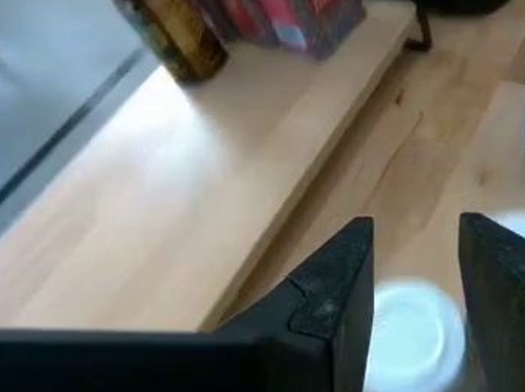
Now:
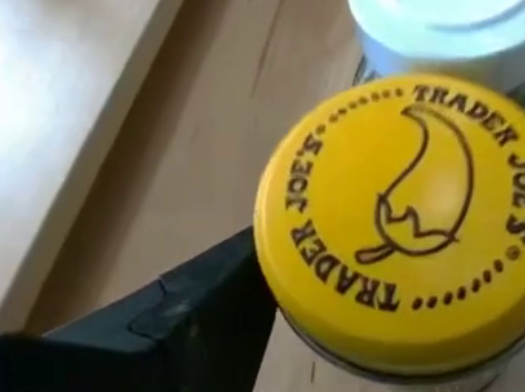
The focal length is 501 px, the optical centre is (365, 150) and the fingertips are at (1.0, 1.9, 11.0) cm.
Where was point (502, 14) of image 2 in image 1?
[423, 377]
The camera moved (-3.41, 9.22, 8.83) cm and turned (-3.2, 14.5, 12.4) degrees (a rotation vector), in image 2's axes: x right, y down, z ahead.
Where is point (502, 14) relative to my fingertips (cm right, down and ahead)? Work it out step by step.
Same point in image 1: (423, 377)
Lens distortion: small
Corrected for the turn = (423, 377) rotated by (3.2, -14.5, -12.4) degrees = (340, 339)
Shift in y = 339 - 14 = 325 px
Pixels from centre = 339 - 150 = 189 px
Depth = (focal length * move down - pixels from centre * move ahead) / shift = (501 * 9.22 - 189 * 8.83) / 325 = (4619.22 - 1668.87) / 325 = 2950.35 / 325 = 9.1 cm
Right of the camera = (x - centre x) * depth / focal length = (502 - 365) * 9.1 / 501 = 2.5 cm
Down from the camera = (y - centre y) * depth / focal length = (14 - 150) * 9.1 / 501 = -2.5 cm
From the fingertips = (right, down, depth) - fingertips = (2.5, -2.5, 9.1) - (1.0, 1.9, 11.0) = (1.5, -4.4, -1.9) cm
Is that point where the fingertips would close? no
